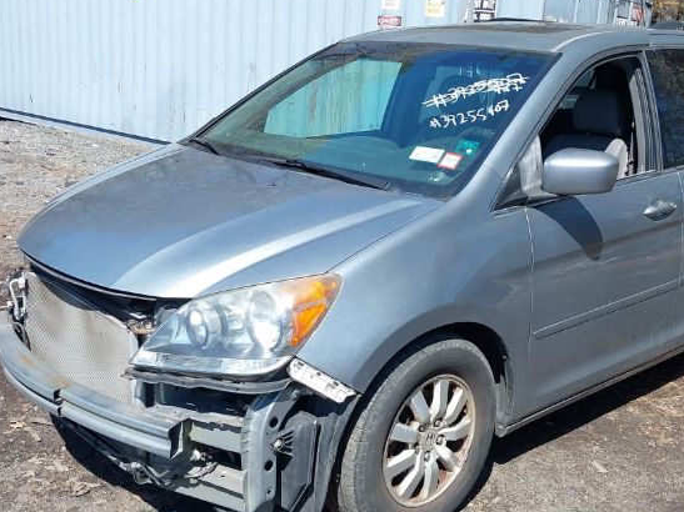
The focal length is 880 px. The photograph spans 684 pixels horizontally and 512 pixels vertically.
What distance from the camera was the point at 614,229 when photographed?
3.77m

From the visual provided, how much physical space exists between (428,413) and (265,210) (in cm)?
96

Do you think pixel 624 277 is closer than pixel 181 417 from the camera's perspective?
No

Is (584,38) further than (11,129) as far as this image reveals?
No

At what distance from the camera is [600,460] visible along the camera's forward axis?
159 inches

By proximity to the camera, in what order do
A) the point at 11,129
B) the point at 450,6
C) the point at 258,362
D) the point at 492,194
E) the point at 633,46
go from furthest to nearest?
1. the point at 11,129
2. the point at 450,6
3. the point at 633,46
4. the point at 492,194
5. the point at 258,362

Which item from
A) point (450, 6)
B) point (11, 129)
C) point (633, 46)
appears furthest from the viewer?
point (11, 129)

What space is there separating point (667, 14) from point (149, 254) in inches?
609

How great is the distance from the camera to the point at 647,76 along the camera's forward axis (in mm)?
4131

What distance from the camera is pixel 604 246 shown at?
147 inches

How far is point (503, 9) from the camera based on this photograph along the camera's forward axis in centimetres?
870

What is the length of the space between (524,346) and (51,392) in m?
1.78

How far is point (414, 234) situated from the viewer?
310 centimetres

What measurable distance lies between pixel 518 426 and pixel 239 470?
4.30 ft

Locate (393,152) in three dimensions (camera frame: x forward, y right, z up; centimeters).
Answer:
(370, 22, 43)

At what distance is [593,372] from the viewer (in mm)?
3893

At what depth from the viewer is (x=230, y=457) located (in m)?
2.89

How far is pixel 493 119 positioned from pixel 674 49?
138 cm

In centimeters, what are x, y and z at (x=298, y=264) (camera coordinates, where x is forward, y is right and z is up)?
(292, -14, -3)

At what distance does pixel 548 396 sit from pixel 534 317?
425 mm

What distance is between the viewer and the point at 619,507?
11.9 ft

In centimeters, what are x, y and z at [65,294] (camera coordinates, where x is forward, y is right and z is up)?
(326, -99, -14)
